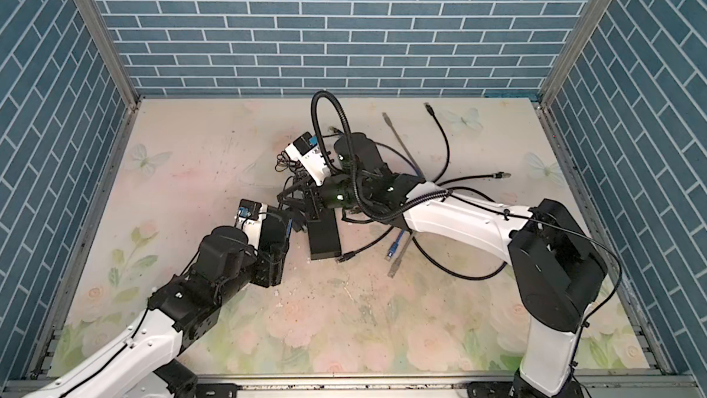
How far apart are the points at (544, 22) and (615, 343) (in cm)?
72.6
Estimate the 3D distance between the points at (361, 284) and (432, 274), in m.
0.150
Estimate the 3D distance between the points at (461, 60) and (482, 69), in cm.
8.0
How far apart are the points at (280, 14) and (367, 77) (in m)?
0.312
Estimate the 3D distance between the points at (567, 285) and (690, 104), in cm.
53.1
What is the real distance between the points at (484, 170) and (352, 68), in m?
0.439
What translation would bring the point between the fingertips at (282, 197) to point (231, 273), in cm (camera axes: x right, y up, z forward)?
-5.8, -8.7, -18.5
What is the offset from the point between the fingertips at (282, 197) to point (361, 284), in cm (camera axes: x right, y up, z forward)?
15.9, -18.8, 6.1
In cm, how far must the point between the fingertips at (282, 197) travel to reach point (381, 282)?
28.0
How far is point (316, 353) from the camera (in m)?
0.813
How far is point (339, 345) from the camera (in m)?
0.824
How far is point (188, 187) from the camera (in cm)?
105.8
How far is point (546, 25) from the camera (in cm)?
109.9
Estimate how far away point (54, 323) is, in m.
0.890
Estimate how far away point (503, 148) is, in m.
1.138
